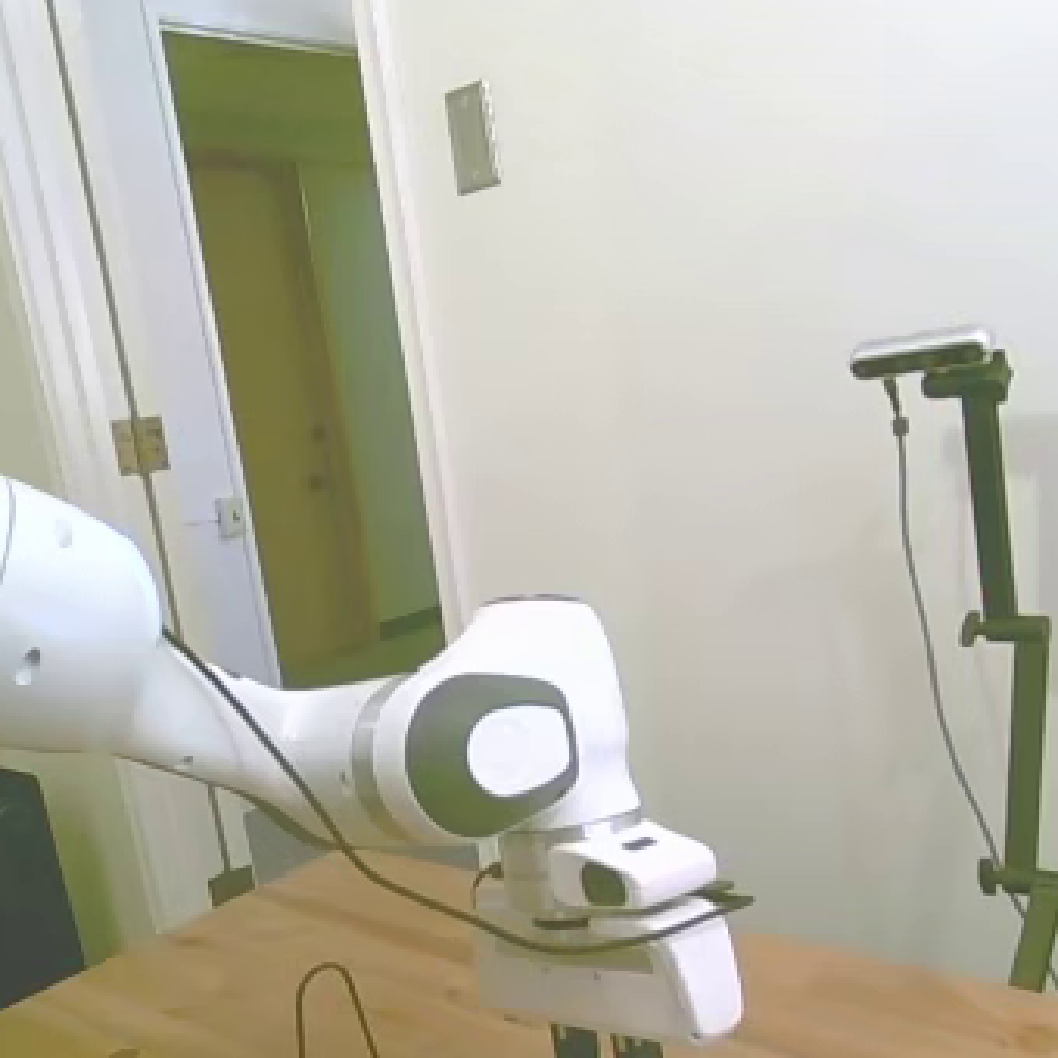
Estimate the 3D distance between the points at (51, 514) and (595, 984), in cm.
39.5
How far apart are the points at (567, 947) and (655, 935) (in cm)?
8.8
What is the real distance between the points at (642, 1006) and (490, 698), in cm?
19.7
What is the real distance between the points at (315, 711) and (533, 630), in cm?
13.1
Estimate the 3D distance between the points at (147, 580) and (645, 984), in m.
0.343
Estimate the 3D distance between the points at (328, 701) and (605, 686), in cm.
15.6
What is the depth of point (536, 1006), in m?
0.755
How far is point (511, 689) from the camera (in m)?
0.637
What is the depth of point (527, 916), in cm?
74.7
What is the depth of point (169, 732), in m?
0.630
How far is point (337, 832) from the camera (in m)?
0.690
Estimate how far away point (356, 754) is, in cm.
64.4
